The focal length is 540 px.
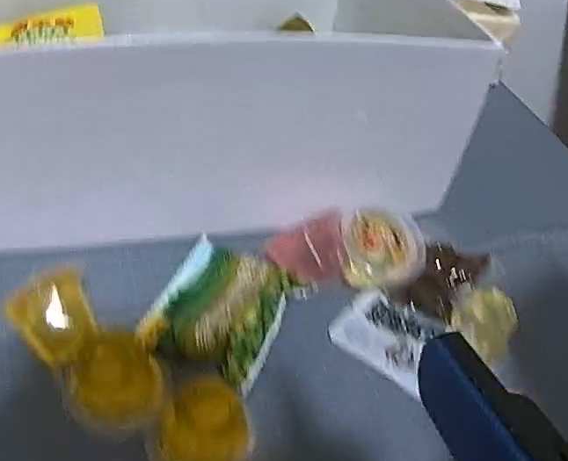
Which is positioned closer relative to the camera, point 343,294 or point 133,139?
point 133,139

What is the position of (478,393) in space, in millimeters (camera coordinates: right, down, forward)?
(36, 30, 91)

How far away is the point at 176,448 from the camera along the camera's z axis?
19.1 centimetres

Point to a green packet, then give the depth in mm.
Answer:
(224,320), 220 mm

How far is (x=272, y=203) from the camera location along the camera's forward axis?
0.926 feet

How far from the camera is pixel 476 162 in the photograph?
0.382m

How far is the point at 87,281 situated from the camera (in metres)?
0.251

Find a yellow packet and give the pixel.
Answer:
(48, 31)

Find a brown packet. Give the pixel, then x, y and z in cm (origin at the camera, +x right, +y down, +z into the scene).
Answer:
(444,272), at (8.1, 2.2, 26.3)

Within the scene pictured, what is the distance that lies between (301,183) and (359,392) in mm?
109

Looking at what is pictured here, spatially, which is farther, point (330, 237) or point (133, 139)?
point (330, 237)

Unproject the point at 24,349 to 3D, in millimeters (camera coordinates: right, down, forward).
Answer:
(-114, 55, 218)

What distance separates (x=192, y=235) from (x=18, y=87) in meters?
0.124

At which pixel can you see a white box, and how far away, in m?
(202, 136), 0.236 m

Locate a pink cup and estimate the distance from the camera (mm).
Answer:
[312,250], 255 mm

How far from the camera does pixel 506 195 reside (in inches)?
14.20

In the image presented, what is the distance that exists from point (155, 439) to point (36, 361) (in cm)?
6.4

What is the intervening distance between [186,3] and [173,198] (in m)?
0.198

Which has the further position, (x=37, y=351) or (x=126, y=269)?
(x=126, y=269)

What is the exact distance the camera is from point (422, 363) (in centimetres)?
11.4

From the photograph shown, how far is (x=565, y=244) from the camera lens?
33.5 cm

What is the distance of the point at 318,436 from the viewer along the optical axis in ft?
0.716
